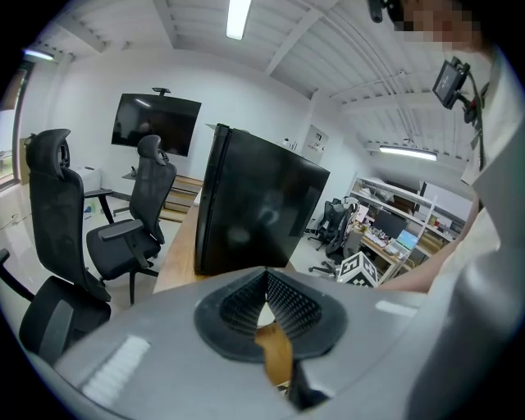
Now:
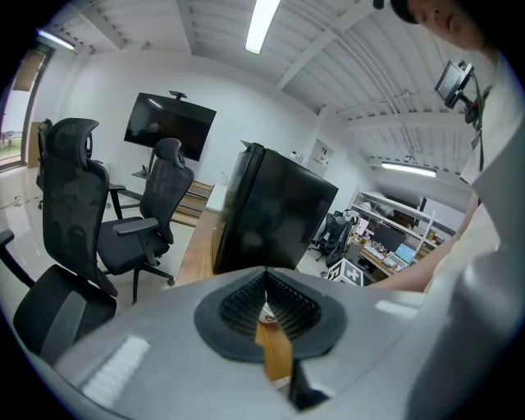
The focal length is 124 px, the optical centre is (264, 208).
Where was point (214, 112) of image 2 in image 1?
[199, 104]
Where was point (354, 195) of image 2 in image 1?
[353, 181]
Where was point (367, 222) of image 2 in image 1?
[366, 209]
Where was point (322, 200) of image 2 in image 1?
[311, 187]
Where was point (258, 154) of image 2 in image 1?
[224, 137]
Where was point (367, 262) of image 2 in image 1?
[369, 249]
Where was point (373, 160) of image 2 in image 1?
[371, 144]
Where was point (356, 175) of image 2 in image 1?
[353, 160]
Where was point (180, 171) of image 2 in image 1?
[164, 168]
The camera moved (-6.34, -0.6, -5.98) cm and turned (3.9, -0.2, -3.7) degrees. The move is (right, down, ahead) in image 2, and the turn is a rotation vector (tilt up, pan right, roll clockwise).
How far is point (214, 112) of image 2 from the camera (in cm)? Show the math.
Same point in image 1: (199, 104)
Lens distortion: too large to triangulate
Depth by eye ≈ 128.4 cm
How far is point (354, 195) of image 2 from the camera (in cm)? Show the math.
Same point in image 1: (353, 181)
Lens distortion: too large to triangulate
Depth by eye ≈ 292.2 cm
